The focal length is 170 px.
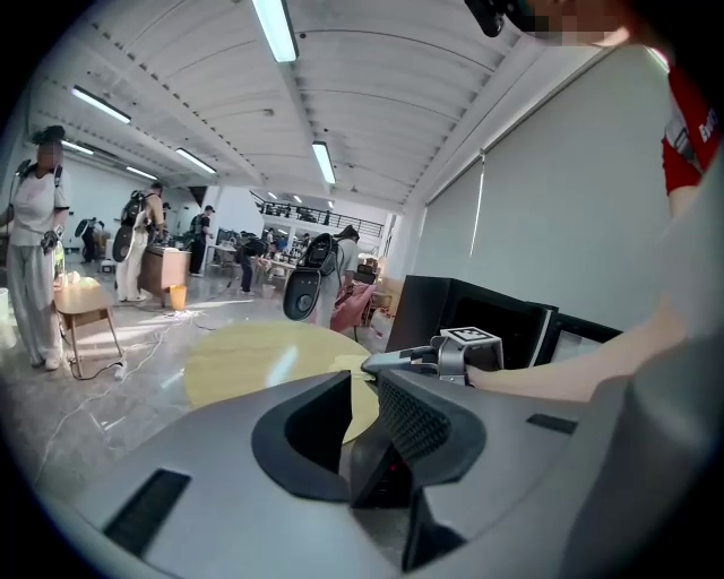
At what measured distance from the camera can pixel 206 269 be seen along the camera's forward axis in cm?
339.4

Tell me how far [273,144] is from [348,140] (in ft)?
4.61

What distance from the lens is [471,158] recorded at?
1466mm

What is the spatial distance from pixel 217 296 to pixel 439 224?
3771 mm

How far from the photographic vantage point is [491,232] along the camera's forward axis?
1.21 m

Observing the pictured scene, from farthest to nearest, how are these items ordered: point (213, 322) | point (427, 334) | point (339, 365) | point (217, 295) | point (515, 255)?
point (217, 295), point (213, 322), point (515, 255), point (427, 334), point (339, 365)

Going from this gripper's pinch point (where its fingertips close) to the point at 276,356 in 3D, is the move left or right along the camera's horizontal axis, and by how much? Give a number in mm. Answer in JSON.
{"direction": "left", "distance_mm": 271}

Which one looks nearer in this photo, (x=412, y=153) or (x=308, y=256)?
(x=308, y=256)

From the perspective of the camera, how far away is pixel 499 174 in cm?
110.3

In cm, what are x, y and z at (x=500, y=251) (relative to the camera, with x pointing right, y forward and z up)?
(104.5, 108.4, 27.1)

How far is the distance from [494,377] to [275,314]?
276.6 centimetres

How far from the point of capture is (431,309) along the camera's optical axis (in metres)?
0.40

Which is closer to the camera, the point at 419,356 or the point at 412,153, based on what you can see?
the point at 419,356

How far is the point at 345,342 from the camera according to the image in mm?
689

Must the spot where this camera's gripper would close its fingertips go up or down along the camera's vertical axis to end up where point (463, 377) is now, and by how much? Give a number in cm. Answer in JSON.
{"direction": "down", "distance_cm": 4.5}

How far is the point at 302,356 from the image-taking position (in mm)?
507

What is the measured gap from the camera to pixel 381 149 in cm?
216.1

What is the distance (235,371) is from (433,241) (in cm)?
266.5

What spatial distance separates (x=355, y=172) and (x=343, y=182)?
595mm

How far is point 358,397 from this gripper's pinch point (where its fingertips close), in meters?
0.37

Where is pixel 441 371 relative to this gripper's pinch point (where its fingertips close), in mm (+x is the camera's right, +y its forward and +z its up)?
(79, 59, -41)

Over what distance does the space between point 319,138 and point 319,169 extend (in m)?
0.53

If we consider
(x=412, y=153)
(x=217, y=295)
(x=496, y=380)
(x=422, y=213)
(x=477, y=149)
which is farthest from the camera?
(x=422, y=213)

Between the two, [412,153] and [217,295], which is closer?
[412,153]

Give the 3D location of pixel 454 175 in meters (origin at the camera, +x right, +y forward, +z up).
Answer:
(1.209, 1.882, 1.488)

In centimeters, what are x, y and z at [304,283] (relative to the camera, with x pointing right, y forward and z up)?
(-49.3, 138.8, 3.2)

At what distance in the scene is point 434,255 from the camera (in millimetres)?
2301
